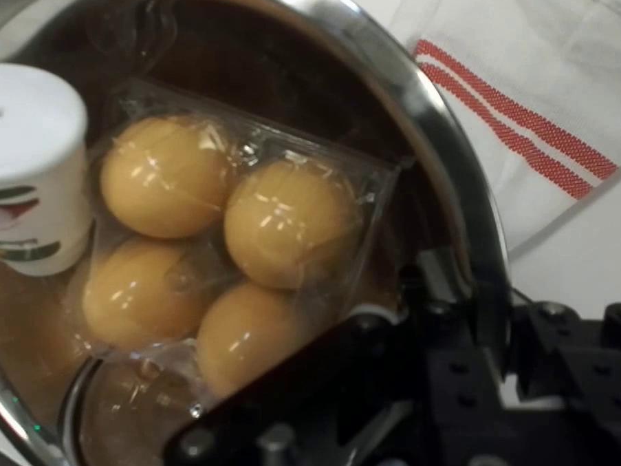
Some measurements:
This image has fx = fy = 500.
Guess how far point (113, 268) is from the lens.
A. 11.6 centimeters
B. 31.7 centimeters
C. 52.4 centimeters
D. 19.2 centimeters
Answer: D.
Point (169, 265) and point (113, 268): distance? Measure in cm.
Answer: 2.0 centimeters
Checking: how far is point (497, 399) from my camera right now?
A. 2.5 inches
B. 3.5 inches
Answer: B.
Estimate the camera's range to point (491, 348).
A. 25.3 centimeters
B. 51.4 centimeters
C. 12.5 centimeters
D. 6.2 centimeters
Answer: C.
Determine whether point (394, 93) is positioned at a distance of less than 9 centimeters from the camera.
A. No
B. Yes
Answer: A.
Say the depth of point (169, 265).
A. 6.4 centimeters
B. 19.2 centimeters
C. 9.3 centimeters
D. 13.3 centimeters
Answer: B.
